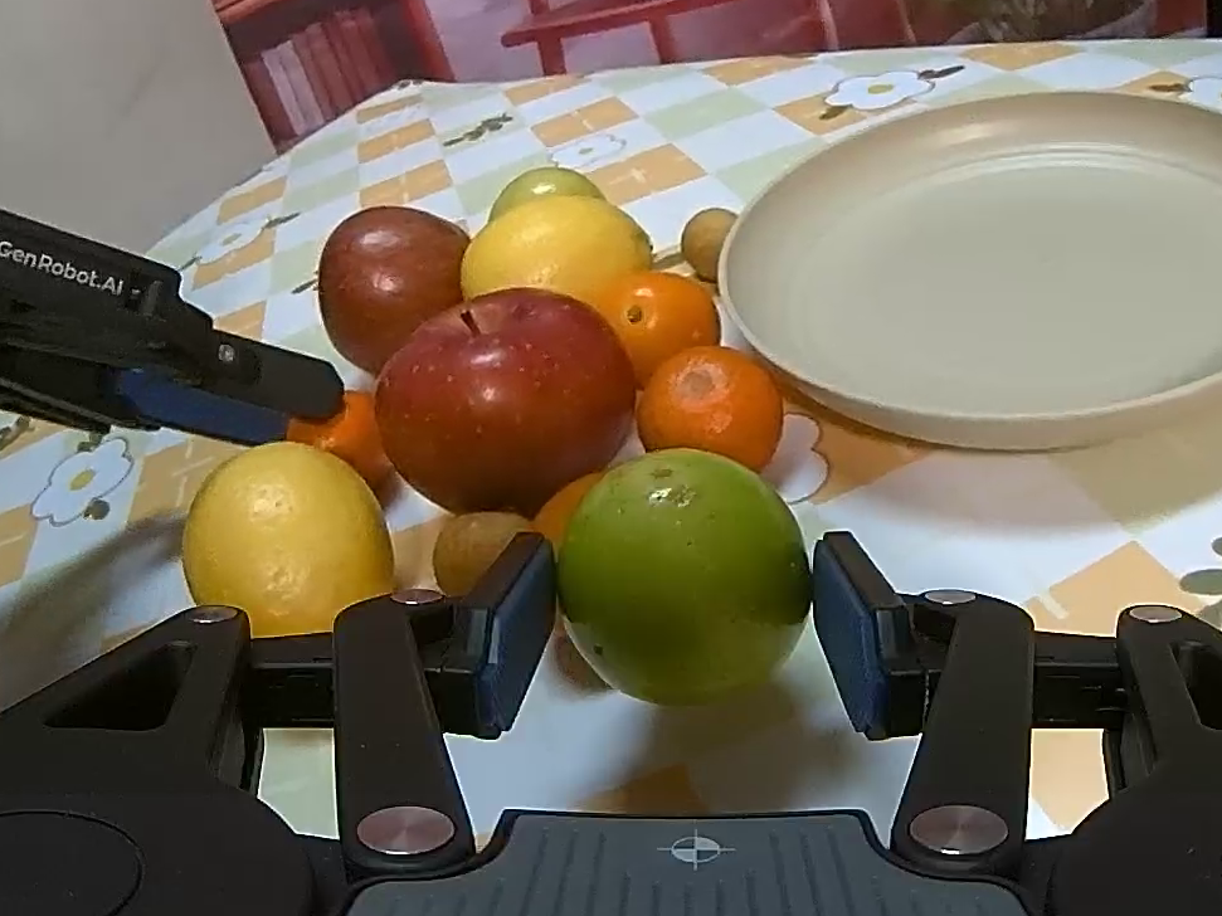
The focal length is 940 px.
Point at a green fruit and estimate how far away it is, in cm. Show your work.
Position in the image: (681, 559)
Opposite edges: (640, 457), (725, 694)
Size in pixels = √((725 - 640)² + (694 - 457)²) = 252 px
Real size ≈ 3.8 cm
Depth = focal length × real size / size in pixels = 940 × 3.8 / 252 = 14.2 cm
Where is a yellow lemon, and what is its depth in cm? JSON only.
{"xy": [283, 536], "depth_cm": 20.6}
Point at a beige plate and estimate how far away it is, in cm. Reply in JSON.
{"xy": [1045, 269], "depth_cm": 28.6}
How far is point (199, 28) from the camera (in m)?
1.118
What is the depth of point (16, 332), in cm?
19.8
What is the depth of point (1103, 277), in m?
0.274
